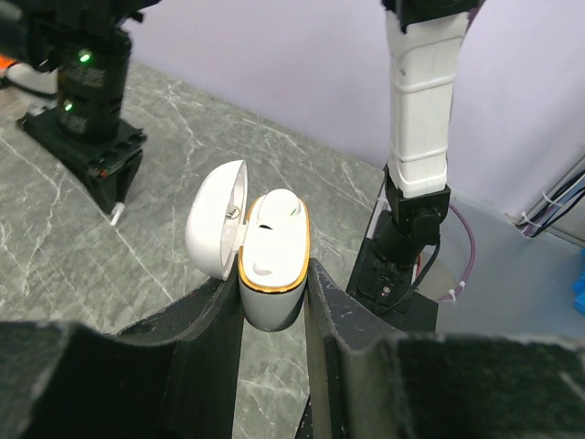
what is distance of the surface at (496,39) to the camera
Options: 57 centimeters | 92 centimeters
57 centimeters

Distance from camera: which is greater, the surface at (359,222) or the surface at (216,208)?
Options: the surface at (359,222) | the surface at (216,208)
the surface at (359,222)

From this vantage point, how far off is the surface at (410,71)?
Options: 32 centimeters | 17 centimeters
32 centimeters

which one is more distant the surface at (287,256) or the surface at (496,319)
Options: the surface at (496,319) | the surface at (287,256)
the surface at (496,319)

Roughly how far is the surface at (359,222) from the surface at (287,256) in the actual scene?
Options: 27 centimeters | 49 centimeters
49 centimeters

Give the 3D distance separating the surface at (134,136) and the surface at (496,319).
Options: 53 centimeters | 36 centimeters | 80 centimeters | 119 centimeters
53 centimeters

